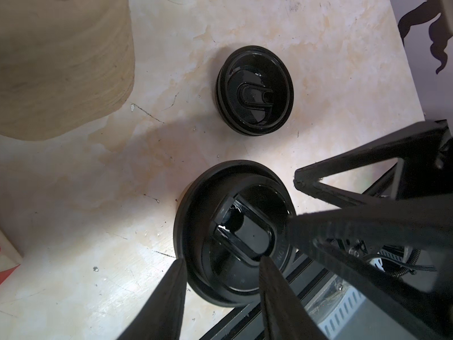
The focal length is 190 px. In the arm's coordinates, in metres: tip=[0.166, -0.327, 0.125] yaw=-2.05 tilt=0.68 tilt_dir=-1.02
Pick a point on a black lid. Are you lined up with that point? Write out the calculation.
Black lid: pixel (254, 86)
Spot straight below the gripper: (213, 263)
Gap right in the image ≈ 0.082 m
Gap up in the image ≈ 0.146 m
Image right, in the arm's axes = (cos(yaw), sin(yaw)) = (cos(-2.05), sin(-2.05)) = (-0.461, -0.887)
Image up, in the arm's axes = (-sin(yaw), cos(yaw)) = (0.887, -0.461)
Move = gap right × image right + gap up × image up = 0.082 × (-0.461, -0.887) + 0.146 × (0.887, -0.461) = (0.092, -0.140) m
Target = tip + move = (0.166, -0.327) + (0.092, -0.140) = (0.258, -0.467) m
Length of the move = √(0.092² + (-0.140)²) = 0.168 m
Lined up (within 0.02 m)? 0.168 ≥ 0.02, so no
